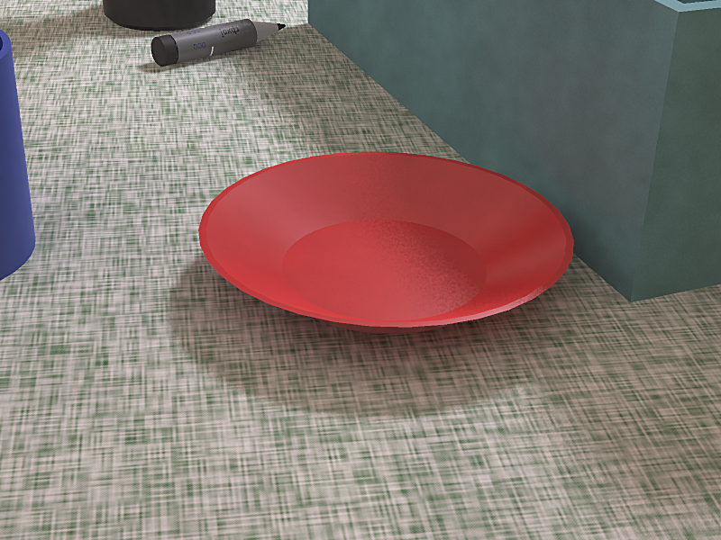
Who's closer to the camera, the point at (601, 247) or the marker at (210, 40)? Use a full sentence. Weighing the point at (601, 247) against the marker at (210, 40) for camera distance, the nearer is the point at (601, 247).
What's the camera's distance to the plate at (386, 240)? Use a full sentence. The plate at (386, 240) lies at roughly 50.2 centimeters from the camera.
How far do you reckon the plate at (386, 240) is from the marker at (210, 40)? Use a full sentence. The plate at (386, 240) and the marker at (210, 40) sit about 25.5 centimeters from each other.
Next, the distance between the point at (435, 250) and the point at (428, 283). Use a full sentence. The vector from the point at (435, 250) to the point at (428, 283) has a length of 2.8 centimeters.
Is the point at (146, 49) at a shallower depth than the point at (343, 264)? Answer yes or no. No
